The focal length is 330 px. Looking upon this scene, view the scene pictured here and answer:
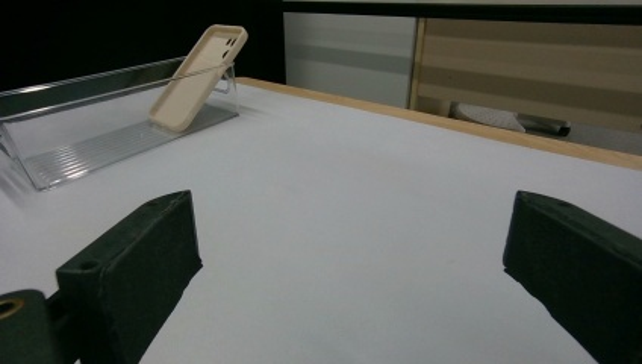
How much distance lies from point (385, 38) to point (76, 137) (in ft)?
4.393

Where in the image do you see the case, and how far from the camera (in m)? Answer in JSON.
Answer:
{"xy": [199, 75], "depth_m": 0.411}

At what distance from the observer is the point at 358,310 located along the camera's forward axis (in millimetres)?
193

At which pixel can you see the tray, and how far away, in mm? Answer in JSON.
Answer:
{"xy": [91, 149], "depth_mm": 378}

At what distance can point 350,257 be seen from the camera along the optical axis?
0.754 feet

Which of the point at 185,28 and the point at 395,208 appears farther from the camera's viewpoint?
the point at 185,28

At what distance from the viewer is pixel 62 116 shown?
359 mm

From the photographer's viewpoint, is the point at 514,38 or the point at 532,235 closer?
the point at 532,235

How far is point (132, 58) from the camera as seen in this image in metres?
1.118

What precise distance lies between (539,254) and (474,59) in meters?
1.422

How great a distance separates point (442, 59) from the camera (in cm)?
136.9

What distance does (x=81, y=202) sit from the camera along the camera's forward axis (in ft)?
0.970

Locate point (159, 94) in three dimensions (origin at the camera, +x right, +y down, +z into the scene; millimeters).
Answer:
(-196, -108, 401)

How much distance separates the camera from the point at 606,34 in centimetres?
102.9

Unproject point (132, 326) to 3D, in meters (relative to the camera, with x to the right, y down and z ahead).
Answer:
(-0.037, 0.028, 0.064)

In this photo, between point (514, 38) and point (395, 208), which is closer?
point (395, 208)

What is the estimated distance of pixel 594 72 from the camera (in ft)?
3.578

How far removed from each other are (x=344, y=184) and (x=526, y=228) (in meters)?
0.223
